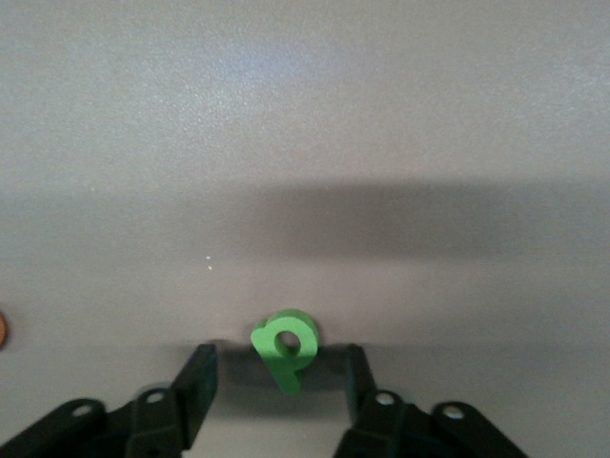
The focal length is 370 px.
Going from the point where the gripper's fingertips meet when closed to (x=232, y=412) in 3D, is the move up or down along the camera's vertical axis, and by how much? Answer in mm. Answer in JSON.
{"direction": "down", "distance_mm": 22}

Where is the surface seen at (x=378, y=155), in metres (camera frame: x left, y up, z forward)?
(-0.027, 0.029, 0.140)

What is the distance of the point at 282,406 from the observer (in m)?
0.163

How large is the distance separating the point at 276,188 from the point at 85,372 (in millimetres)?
120

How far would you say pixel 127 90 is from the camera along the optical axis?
0.140 m

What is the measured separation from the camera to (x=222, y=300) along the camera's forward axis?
0.154 meters

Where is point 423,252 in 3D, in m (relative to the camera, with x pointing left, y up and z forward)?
(-0.046, -0.009, 0.147)

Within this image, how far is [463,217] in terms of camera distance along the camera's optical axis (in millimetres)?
143

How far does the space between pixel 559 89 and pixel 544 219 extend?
4.8 cm

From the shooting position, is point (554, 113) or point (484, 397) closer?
point (554, 113)

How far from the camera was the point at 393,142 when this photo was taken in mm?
139

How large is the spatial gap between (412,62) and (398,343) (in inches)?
4.35

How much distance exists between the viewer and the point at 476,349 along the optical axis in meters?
0.154

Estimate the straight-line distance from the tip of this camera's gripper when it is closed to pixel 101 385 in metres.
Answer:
0.083

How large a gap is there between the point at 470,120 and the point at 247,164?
0.086 metres

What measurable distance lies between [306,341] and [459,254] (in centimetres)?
7.0

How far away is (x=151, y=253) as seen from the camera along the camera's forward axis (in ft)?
0.498

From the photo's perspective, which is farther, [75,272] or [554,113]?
[75,272]

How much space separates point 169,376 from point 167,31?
14.1 centimetres

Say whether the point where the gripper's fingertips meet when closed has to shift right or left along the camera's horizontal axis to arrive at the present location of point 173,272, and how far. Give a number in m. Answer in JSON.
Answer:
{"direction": "left", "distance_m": 0.045}

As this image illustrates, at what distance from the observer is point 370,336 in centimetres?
15.5

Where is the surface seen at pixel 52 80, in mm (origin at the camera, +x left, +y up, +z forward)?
(98, 58, 140)

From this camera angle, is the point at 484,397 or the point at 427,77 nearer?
the point at 427,77

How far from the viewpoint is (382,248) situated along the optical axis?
5.80 inches

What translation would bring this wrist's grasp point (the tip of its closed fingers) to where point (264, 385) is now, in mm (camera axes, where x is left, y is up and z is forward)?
(8, -8, -3)
